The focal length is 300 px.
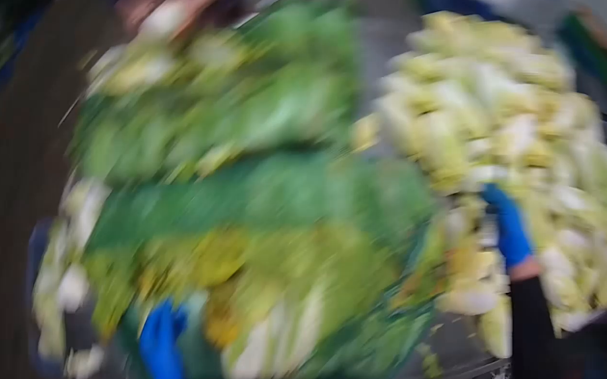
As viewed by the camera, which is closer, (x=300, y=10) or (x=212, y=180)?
(x=212, y=180)

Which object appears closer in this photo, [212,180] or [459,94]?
[212,180]

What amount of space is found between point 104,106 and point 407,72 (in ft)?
2.714

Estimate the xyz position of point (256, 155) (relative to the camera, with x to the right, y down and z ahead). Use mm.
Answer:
(-94, -68, 587)

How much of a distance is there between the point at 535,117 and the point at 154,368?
1.000 metres

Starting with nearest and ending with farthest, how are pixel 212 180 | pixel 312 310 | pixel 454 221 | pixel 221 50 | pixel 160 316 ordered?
pixel 160 316
pixel 312 310
pixel 212 180
pixel 454 221
pixel 221 50

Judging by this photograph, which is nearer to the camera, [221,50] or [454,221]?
[454,221]

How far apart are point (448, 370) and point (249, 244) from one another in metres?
0.598

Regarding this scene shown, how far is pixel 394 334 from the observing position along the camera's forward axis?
1.532ft

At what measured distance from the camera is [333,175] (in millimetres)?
560

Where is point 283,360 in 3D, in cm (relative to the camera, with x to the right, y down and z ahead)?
(-3.4, 28.6, 43.7)

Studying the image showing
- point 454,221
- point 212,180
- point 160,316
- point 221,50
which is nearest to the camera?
point 160,316

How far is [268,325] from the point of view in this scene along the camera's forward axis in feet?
1.641

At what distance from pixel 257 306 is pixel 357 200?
0.880ft

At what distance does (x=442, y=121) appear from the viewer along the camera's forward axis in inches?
26.58

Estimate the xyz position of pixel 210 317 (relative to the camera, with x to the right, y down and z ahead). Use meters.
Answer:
(-0.177, 0.241, 0.504)

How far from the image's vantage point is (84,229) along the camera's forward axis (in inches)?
23.07

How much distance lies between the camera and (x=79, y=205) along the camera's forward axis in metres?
0.604

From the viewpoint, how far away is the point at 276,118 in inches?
22.98

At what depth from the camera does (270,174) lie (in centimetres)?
55.7

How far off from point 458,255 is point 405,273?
22.1cm

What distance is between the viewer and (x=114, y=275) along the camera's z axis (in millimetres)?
473

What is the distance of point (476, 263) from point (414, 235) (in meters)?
0.222
